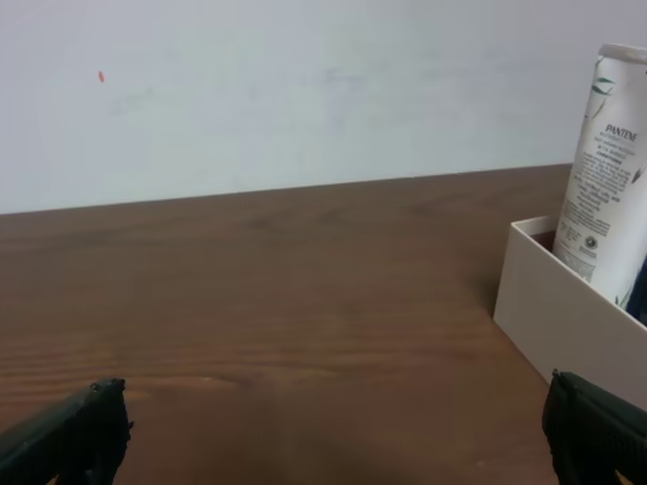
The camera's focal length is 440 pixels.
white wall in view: Yes
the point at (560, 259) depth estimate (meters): 0.281
